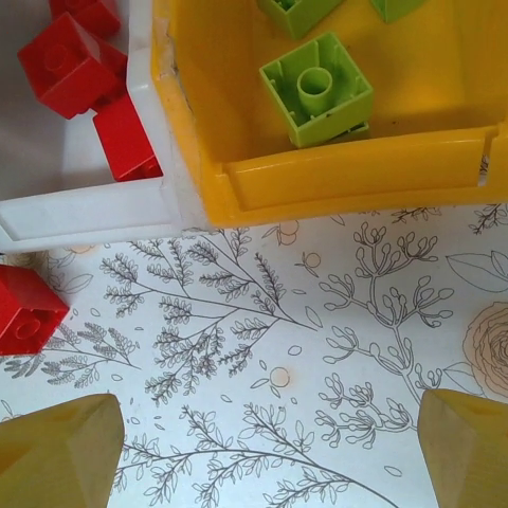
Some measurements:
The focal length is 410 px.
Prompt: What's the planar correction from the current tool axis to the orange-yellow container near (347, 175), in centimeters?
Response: It's 2.9 centimeters right and 3.4 centimeters up.

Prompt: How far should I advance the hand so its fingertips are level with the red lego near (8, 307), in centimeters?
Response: 10.2 centimeters or so.

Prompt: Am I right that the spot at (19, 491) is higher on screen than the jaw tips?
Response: No.

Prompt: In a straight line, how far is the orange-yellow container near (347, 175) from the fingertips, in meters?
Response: About 0.090 meters.

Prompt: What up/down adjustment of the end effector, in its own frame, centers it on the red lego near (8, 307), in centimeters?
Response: It's 3.7 centimeters down.

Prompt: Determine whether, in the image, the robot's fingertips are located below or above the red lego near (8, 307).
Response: The robot's fingertips appear below the red lego near (8, 307) in the image.

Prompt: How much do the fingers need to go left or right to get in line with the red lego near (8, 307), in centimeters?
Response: It's 12.6 centimeters left.

